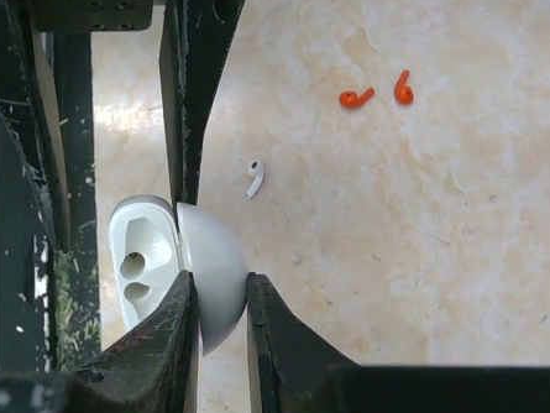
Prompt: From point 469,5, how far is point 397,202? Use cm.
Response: 20.4 cm

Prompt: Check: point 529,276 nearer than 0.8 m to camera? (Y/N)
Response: Y

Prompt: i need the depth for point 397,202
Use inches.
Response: 16.5 in

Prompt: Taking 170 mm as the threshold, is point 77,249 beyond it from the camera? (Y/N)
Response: Y

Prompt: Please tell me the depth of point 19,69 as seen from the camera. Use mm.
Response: 120 mm

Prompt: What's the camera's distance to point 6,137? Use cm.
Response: 40.7 cm

